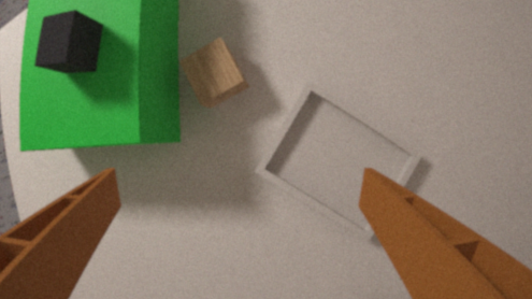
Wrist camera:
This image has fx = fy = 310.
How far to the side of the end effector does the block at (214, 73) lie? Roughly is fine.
left by 18 millimetres
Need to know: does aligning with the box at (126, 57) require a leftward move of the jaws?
yes
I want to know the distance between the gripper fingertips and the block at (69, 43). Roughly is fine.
135 millimetres
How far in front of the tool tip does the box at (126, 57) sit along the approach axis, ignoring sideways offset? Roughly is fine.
83 millimetres
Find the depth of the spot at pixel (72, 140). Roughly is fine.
192 millimetres
